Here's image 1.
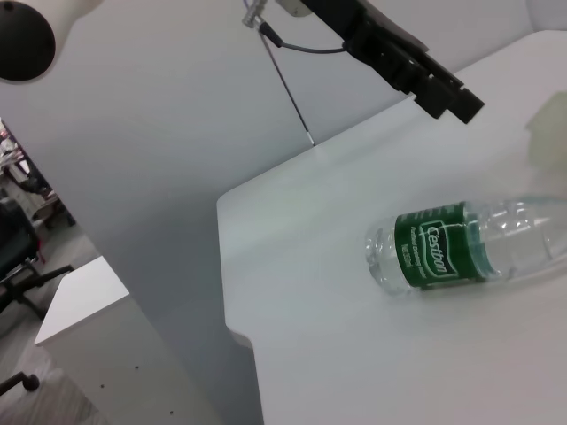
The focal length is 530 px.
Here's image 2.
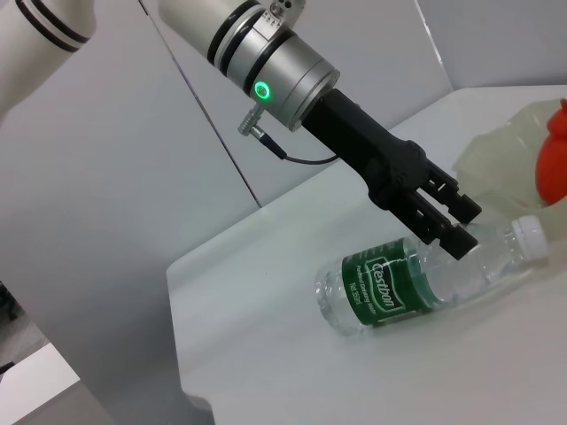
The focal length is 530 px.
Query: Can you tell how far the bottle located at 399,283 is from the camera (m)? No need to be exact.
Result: 0.41 m.
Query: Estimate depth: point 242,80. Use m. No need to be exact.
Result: 0.40 m.
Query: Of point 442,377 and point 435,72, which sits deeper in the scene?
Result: Point 435,72.
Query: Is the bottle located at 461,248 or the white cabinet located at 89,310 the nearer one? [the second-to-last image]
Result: The bottle.
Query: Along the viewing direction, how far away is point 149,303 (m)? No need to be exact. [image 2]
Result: 0.90 m.
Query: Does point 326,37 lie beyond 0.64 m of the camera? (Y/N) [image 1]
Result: Y.
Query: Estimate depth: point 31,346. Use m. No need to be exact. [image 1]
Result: 2.75 m.
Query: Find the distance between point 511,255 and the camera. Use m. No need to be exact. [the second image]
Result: 0.40 m.
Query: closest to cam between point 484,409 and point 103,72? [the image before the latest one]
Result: Point 484,409.
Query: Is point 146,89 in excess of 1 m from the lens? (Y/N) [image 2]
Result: N.
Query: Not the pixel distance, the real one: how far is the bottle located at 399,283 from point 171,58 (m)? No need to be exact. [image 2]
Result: 0.56 m.
